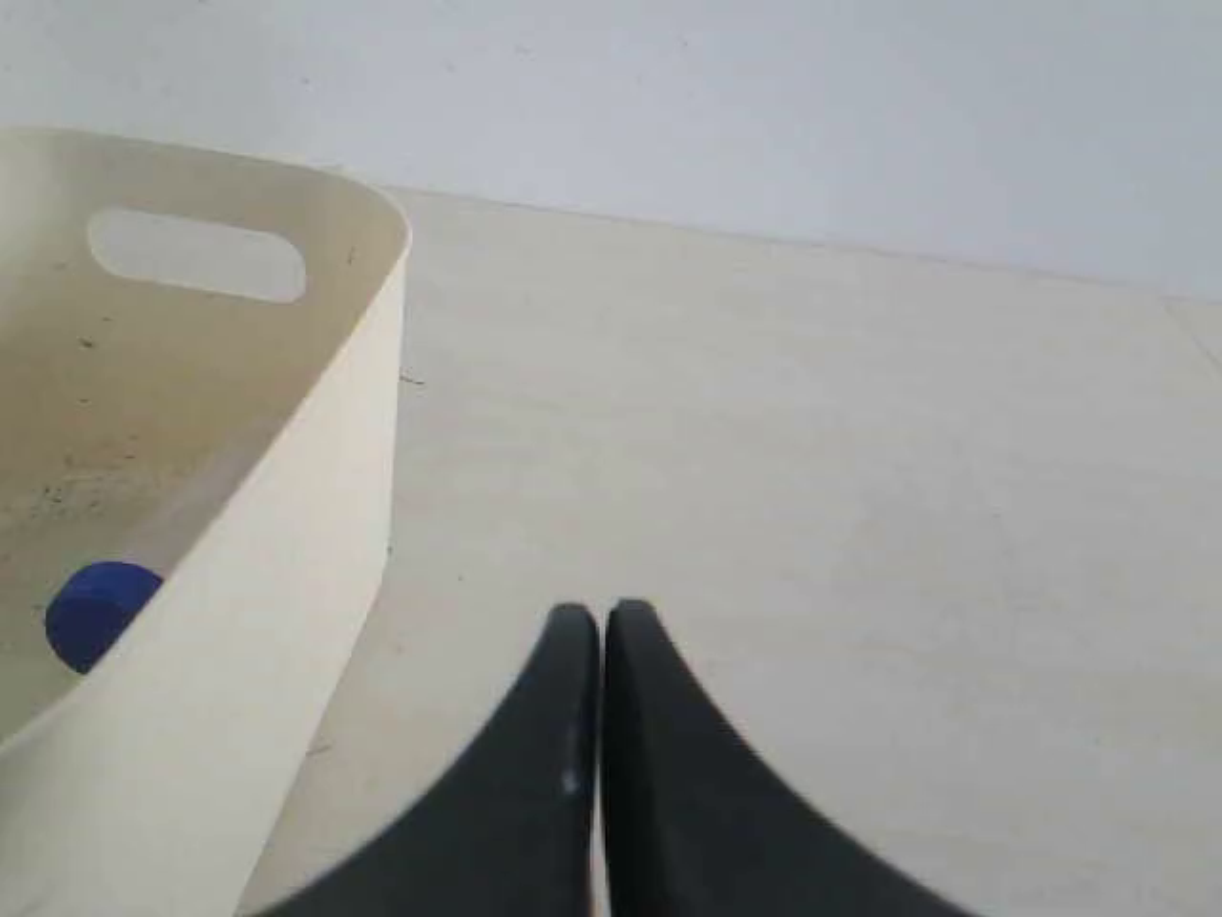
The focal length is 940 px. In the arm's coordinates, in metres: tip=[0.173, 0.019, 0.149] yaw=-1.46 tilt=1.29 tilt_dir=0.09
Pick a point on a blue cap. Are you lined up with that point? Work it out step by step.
Blue cap: at (100, 610)
Spot straight below the gripper: below the image
Gap right in the image ≈ -0.126 m
Gap up in the image ≈ 0.097 m
Image right, in the arm's axes = (cos(yaw), sin(yaw)) = (cos(-1.46), sin(-1.46)) = (0.111, -0.994)
Image up, in the arm's axes = (-sin(yaw), cos(yaw)) = (0.994, 0.111)
Move = gap right * image right + gap up * image up = -0.126 * (0.111, -0.994) + 0.097 * (0.994, 0.111) = (0.082, 0.136) m
New position = tip + move = (0.173, 0.019) + (0.082, 0.136) = (0.255, 0.155) m
Distance to move = sqrt(0.082^2 + 0.136^2) = 0.159 m
Lined up (within 0.02 m)? 0.159 >= 0.02, so no
